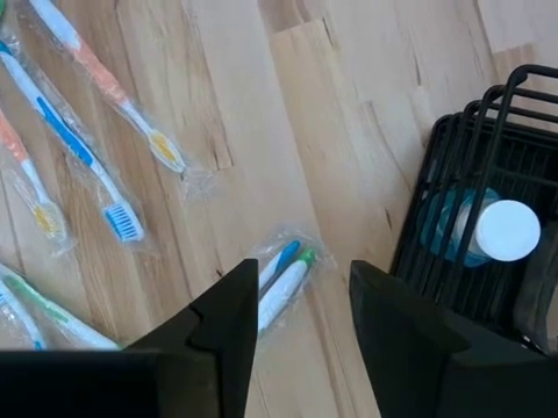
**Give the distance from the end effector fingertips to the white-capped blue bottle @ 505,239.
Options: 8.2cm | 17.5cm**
8.2cm

